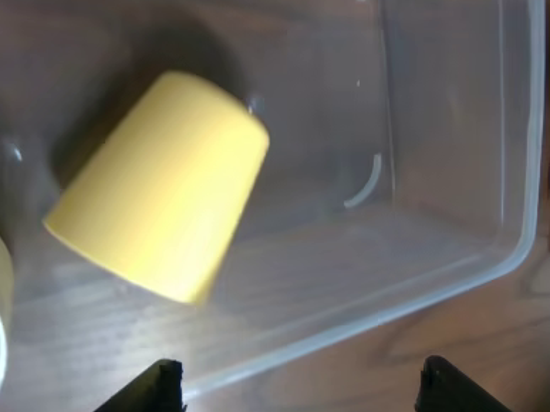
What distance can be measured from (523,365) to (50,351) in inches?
14.57

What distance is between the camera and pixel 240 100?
0.253 meters

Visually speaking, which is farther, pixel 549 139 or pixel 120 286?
pixel 549 139

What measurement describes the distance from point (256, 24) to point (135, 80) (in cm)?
7.0

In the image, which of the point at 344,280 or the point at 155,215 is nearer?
the point at 155,215

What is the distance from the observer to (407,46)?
0.923ft

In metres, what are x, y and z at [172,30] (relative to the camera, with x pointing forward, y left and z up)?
(0.233, 0.051, 0.087)

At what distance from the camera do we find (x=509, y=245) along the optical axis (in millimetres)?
350

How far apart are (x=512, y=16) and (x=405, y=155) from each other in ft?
0.393

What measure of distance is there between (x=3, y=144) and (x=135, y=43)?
0.255 feet

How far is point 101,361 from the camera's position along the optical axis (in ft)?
0.842

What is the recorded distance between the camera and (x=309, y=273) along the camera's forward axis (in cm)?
29.1

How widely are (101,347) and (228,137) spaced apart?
0.478ft

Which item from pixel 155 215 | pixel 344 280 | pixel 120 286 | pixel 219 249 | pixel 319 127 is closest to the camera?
pixel 155 215

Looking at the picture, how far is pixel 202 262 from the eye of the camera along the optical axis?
190 millimetres

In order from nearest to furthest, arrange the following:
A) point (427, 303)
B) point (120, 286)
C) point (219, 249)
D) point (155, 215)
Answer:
1. point (155, 215)
2. point (219, 249)
3. point (120, 286)
4. point (427, 303)

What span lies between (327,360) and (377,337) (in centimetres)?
4.0

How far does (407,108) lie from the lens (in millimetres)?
291

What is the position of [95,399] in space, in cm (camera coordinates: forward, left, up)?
(26.0, 10.1, -11.0)

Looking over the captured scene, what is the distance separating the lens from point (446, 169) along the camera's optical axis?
1.024 feet

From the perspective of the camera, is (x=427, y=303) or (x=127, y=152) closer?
(x=127, y=152)

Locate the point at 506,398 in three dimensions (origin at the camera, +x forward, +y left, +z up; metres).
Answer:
(0.390, -0.203, -0.169)

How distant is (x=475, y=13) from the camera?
0.293 metres
